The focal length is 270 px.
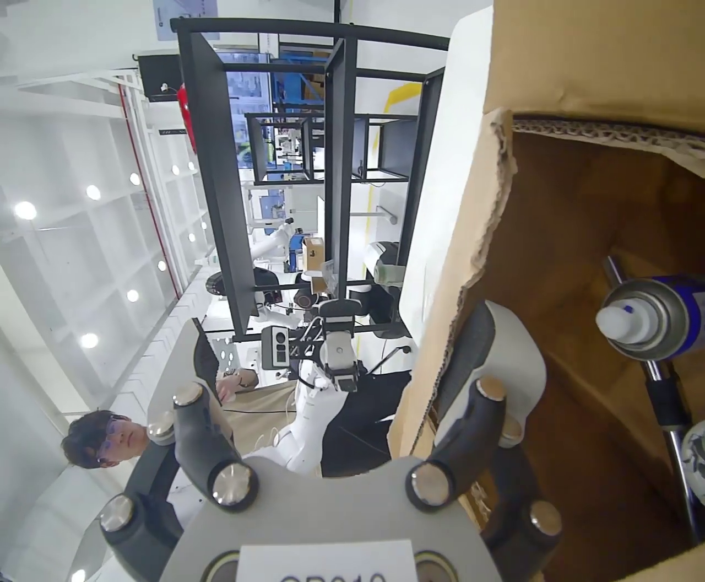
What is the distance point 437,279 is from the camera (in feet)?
1.77

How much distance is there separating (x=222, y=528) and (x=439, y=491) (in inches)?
1.93

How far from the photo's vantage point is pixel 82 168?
3.44 meters

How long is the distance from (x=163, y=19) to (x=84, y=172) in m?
2.75

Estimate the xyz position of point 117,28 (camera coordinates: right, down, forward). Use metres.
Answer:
(-1.935, -2.130, 1.921)

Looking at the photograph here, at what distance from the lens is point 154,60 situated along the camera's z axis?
6.728 feet

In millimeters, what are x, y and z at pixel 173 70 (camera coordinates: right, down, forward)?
(-1497, -1824, 2108)

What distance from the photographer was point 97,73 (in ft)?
6.94

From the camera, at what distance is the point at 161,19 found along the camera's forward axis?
1917 millimetres

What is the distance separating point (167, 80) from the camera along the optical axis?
214.9cm

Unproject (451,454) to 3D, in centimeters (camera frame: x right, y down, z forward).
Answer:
(2.3, 3.9, 6.0)

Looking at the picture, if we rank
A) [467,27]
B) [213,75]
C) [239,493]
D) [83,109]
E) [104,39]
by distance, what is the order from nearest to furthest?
[239,493] < [467,27] < [213,75] < [104,39] < [83,109]

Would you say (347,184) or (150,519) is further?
(347,184)

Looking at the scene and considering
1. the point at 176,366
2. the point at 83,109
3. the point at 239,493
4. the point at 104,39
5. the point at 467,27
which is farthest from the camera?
the point at 83,109

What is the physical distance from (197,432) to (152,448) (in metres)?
0.02

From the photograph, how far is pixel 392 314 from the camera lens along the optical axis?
1.27 m

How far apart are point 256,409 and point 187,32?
98.0 centimetres

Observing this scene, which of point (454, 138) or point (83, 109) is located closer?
point (454, 138)

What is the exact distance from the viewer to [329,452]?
80.7cm

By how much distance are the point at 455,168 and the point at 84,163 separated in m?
5.15

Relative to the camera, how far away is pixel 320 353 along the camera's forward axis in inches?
16.70

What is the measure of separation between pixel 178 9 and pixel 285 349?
301.1 cm

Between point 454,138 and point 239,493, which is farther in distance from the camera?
point 454,138
